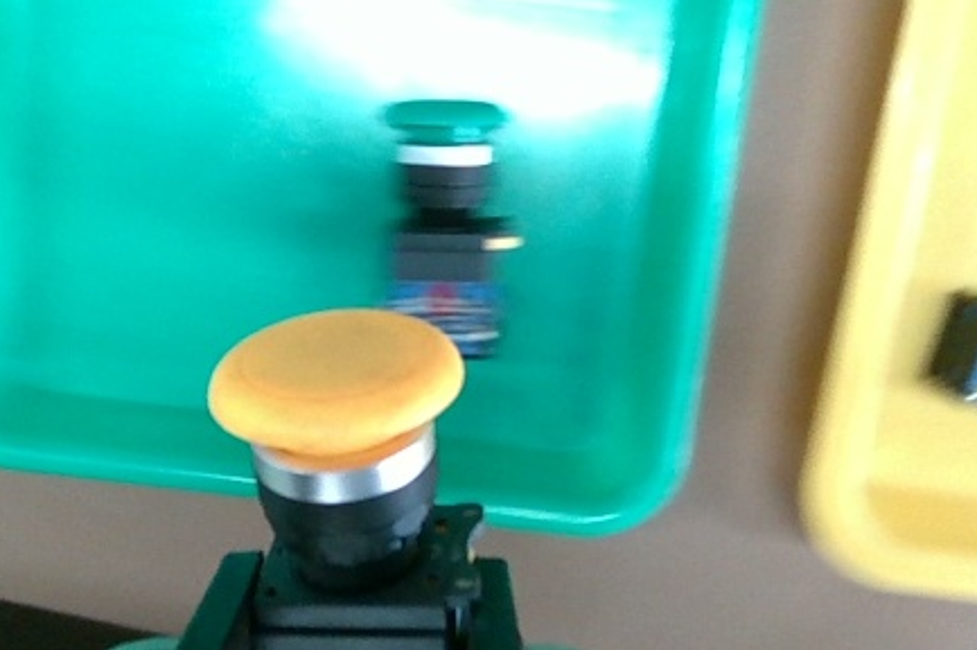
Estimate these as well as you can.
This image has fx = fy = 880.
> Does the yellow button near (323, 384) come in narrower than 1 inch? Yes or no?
no
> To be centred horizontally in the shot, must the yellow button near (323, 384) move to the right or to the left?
right
